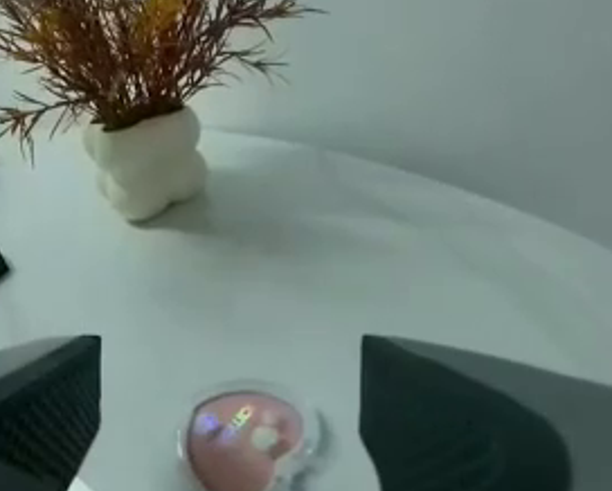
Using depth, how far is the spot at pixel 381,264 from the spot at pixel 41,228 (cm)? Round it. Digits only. 28
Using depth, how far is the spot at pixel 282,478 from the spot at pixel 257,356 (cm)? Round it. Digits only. 6
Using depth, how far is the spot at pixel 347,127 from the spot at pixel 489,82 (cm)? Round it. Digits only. 15
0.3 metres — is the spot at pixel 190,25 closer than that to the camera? Yes
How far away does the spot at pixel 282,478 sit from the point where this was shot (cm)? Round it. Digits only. 12
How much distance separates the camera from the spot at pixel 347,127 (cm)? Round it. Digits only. 36
